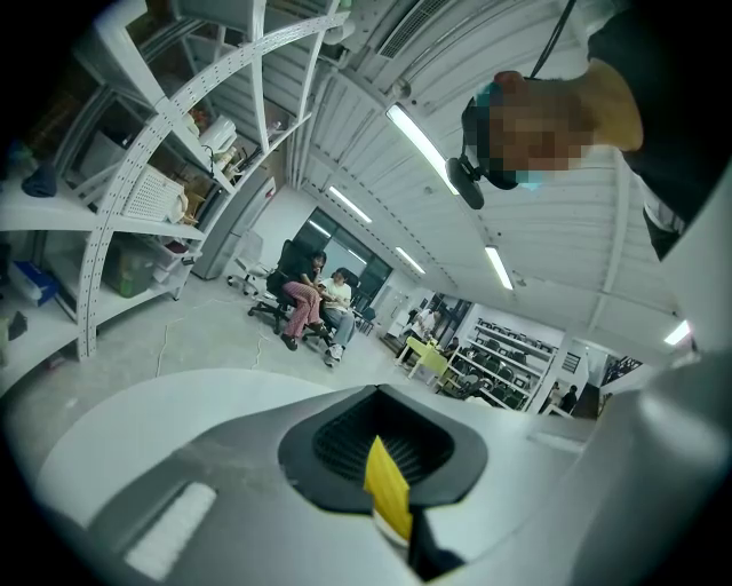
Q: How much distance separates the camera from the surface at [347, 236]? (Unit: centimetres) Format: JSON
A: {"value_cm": 424.8}
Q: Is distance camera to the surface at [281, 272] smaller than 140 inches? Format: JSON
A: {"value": true}
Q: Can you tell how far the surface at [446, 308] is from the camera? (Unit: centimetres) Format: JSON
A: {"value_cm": 426.2}
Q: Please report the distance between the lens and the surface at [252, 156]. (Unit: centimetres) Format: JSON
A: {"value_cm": 115.8}
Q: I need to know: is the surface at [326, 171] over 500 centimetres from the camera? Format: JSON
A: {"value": false}
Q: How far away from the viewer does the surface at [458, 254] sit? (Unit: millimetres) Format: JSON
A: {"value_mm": 3306}
